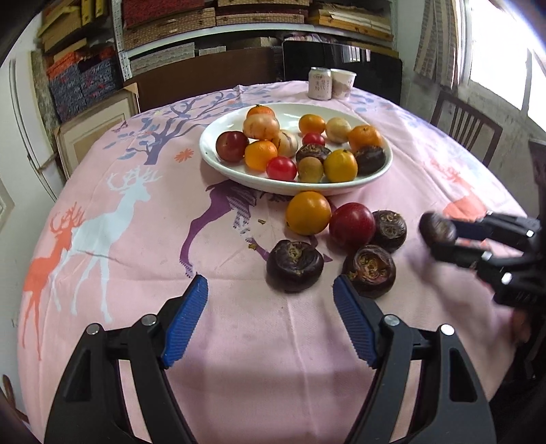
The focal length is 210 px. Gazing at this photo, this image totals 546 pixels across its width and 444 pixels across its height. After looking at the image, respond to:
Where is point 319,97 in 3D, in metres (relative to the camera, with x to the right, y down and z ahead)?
(0.133, -0.339, 0.474)

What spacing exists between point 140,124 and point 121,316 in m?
0.518

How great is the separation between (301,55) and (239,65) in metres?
1.888

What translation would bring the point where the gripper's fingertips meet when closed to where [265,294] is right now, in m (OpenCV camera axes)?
(-0.003, 0.016, 0.017)

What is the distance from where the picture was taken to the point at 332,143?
11.14 inches

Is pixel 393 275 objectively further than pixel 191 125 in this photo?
No

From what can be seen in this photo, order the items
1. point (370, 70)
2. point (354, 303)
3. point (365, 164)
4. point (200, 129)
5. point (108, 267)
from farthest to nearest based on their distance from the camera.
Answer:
1. point (370, 70)
2. point (200, 129)
3. point (365, 164)
4. point (108, 267)
5. point (354, 303)

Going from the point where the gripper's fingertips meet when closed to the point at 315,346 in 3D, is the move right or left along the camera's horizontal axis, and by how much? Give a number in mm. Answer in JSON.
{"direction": "right", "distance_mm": 30}

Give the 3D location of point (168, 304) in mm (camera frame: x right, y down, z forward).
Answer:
(-47, 37, 85)

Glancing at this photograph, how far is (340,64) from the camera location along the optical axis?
2029 mm

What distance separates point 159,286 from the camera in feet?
0.491

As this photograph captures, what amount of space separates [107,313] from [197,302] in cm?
10.4

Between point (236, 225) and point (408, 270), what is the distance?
16.2 centimetres

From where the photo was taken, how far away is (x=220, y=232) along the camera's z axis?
190mm

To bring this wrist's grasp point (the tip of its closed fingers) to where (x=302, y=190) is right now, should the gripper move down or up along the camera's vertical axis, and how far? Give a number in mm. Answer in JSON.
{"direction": "up", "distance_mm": 64}

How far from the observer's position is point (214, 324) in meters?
0.131

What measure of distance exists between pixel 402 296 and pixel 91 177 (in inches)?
18.58

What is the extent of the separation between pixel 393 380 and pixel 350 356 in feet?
0.269

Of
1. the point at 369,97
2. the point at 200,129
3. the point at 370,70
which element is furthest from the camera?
the point at 370,70

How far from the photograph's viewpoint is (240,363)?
0.112 m

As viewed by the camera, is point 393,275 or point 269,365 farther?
point 393,275

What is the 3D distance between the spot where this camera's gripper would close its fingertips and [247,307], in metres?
0.031

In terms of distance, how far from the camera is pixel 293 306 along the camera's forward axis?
140mm

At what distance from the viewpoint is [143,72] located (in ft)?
2.626

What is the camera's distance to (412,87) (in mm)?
1097

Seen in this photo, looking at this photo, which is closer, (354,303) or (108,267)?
(354,303)

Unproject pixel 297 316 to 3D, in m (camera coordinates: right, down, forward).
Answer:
(0.019, 0.063, 0.135)
